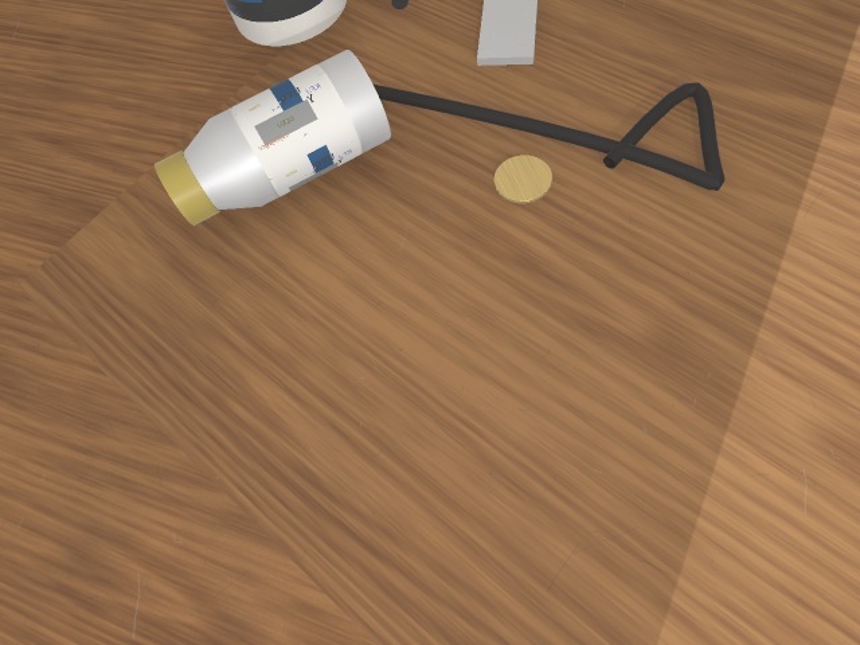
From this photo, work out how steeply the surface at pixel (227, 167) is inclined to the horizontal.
approximately 50 deg
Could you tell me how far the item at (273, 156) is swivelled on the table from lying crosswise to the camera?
approximately 29 deg
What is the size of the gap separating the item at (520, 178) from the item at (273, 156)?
approximately 51 mm
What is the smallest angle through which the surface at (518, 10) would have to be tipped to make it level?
approximately 0 deg
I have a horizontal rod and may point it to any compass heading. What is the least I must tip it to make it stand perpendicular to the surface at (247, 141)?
approximately 58 deg
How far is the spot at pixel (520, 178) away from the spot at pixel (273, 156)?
approximately 107 mm
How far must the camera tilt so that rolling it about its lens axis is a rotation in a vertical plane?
approximately 63 deg
